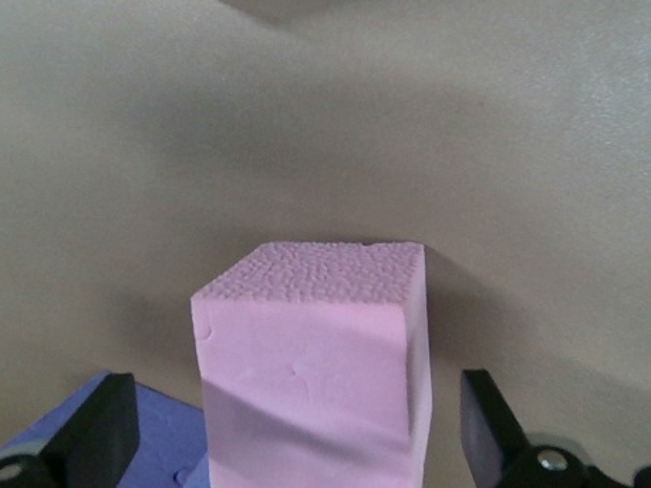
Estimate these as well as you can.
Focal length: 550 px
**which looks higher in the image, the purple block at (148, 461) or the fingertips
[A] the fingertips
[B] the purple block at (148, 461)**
[A]

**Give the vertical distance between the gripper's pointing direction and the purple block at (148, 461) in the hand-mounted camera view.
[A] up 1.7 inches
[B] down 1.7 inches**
[B]

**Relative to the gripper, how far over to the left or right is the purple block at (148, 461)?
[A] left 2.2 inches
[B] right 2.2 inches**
[A]

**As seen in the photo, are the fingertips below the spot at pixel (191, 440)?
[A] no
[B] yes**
[A]

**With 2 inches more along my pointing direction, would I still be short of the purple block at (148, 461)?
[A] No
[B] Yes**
[A]

